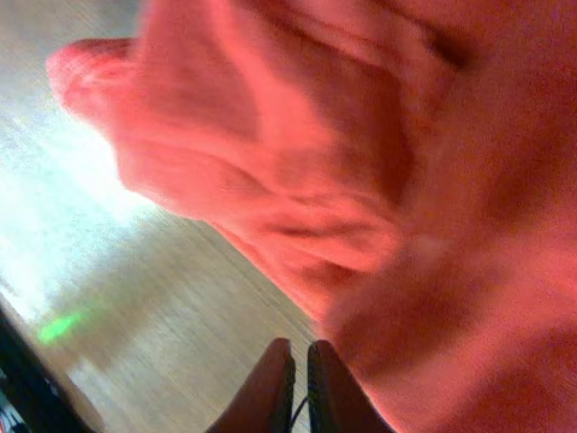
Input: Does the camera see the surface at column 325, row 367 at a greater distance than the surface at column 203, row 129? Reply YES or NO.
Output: NO
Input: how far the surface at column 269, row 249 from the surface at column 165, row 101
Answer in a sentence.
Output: The actual distance between the surface at column 269, row 249 and the surface at column 165, row 101 is close to 5.9 cm.
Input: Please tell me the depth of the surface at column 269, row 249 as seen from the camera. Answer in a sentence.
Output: The depth of the surface at column 269, row 249 is 13.9 cm.
